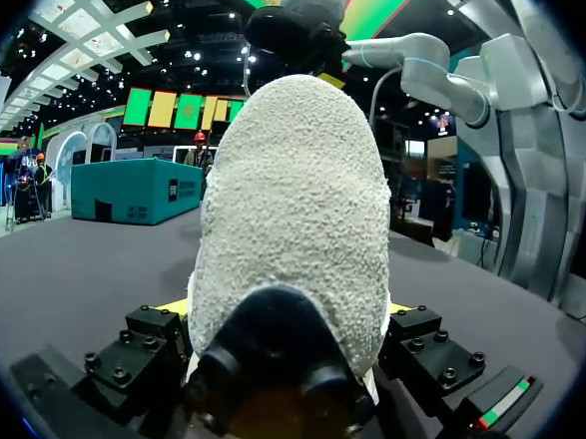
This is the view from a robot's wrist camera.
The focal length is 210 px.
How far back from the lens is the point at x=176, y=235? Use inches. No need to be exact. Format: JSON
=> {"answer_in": 13}
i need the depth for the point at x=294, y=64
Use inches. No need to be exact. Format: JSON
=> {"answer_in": 9}
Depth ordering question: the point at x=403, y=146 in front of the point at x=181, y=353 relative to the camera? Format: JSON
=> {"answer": false}
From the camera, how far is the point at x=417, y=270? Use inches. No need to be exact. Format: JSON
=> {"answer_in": 10}
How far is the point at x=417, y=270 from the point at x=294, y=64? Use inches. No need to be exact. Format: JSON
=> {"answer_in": 13}
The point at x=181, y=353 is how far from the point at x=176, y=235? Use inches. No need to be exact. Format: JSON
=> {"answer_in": 12}
